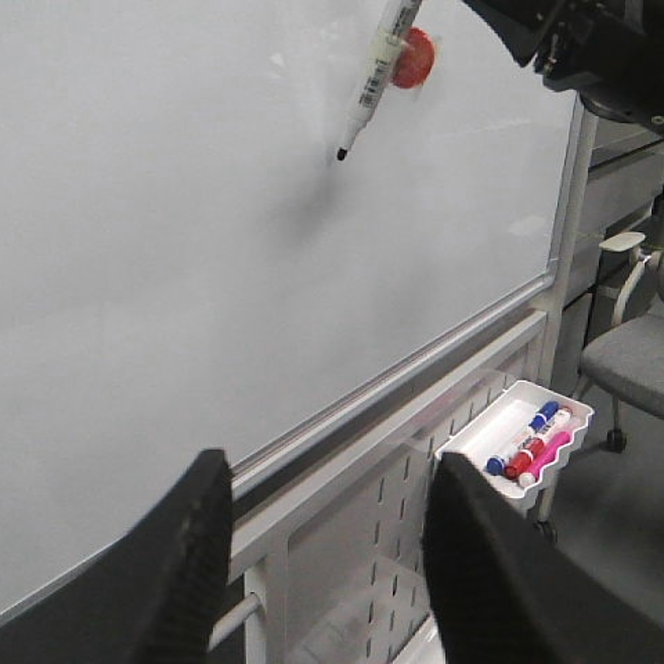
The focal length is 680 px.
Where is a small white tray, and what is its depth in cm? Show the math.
Pixel: (516, 407)
Endpoints: (485, 409), (560, 468)
Span in the image = √((560 - 485)² + (468 - 409)²) = 95 px
Real span ≈ 9.4 cm
Depth = focal length · real span / span in the image = 680 · 9.4 / 95 = 67.3 cm
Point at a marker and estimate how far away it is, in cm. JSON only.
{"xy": [378, 75], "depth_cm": 33.2}
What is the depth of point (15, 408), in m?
0.26
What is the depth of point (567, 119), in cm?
67.0
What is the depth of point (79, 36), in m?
0.24
